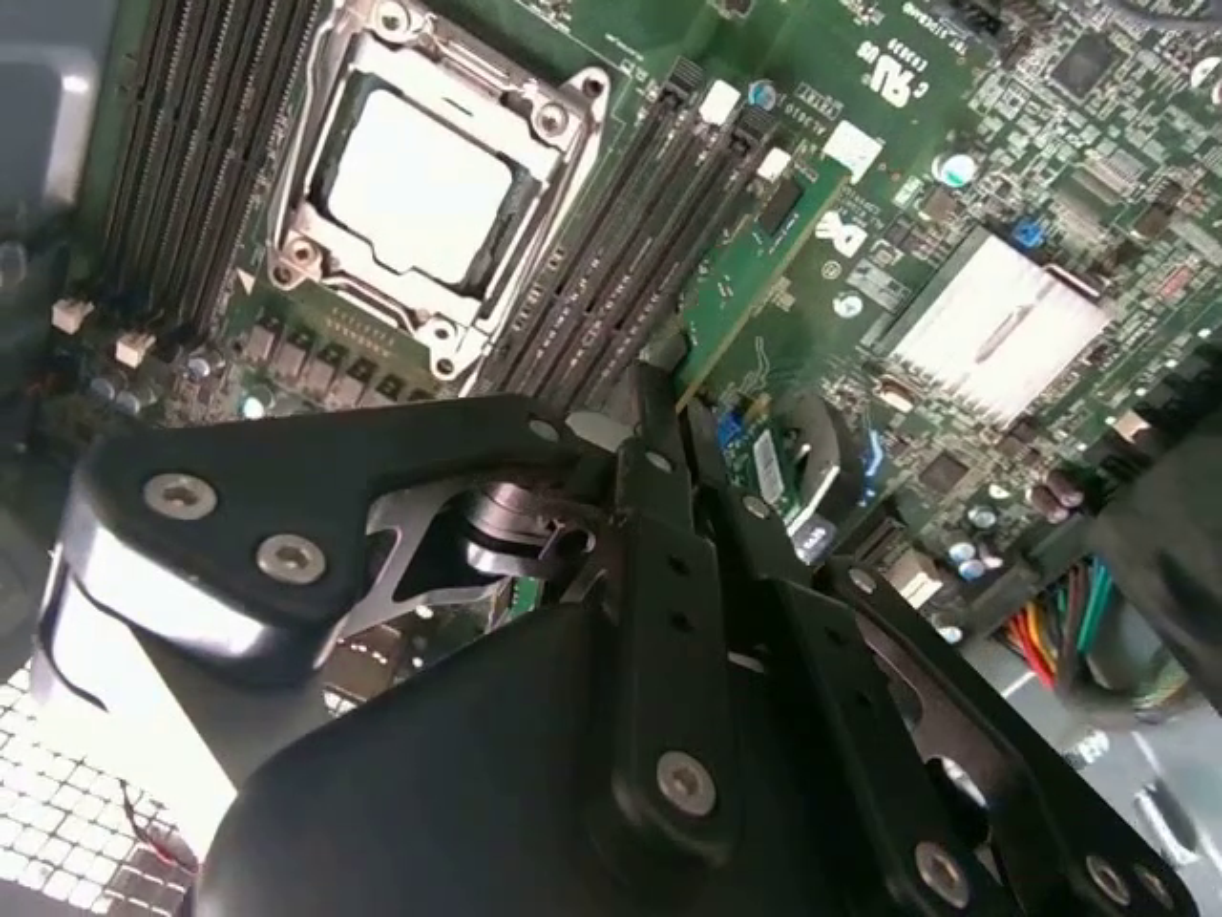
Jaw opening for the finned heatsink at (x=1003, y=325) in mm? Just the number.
46
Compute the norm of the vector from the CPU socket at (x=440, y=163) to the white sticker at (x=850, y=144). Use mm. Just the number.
110
